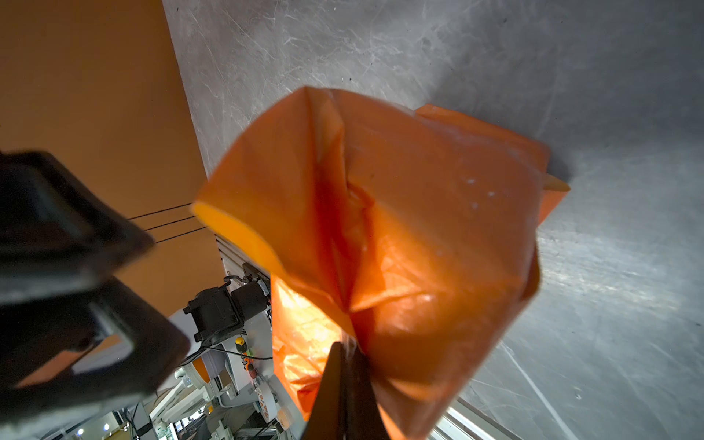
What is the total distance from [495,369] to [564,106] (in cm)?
18.2

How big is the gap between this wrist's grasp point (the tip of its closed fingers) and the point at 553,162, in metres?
0.147

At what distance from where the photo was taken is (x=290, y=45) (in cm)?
27.0

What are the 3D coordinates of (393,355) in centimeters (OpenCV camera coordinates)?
(1.6, 4.3, 8.1)

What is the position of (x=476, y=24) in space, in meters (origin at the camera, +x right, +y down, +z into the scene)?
(0.079, -0.106, 0.147)

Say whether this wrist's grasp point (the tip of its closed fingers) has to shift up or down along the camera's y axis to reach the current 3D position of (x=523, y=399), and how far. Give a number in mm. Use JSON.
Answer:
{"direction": "down", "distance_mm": 81}

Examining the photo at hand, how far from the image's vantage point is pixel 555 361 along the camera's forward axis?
0.541 feet

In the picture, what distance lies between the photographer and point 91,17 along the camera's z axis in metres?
0.499

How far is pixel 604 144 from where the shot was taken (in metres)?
0.123

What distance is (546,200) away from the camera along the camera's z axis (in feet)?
0.445

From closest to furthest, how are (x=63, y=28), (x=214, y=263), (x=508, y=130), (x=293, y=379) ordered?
(x=293, y=379) < (x=508, y=130) < (x=63, y=28) < (x=214, y=263)

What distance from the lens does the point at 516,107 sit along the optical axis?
144mm

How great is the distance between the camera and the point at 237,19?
0.334m

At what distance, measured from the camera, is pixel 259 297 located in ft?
1.665

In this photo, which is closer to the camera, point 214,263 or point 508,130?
point 508,130

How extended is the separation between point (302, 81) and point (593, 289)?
11.42 inches

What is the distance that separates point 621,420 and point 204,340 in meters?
0.501

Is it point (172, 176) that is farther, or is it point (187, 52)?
point (172, 176)

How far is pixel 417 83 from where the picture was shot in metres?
0.182

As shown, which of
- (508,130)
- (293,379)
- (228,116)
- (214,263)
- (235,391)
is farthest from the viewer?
(235,391)

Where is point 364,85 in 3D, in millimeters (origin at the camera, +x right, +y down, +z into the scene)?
(18, -105, 215)

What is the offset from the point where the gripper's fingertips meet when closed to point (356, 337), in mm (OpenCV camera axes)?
(4, -11, -10)

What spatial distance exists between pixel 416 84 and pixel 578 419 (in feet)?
0.791

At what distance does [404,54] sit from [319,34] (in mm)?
101

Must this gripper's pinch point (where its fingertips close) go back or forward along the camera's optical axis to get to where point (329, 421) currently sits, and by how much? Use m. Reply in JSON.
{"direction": "back", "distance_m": 0.035}

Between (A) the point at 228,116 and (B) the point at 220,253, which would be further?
(B) the point at 220,253

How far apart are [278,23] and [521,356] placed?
1.218ft
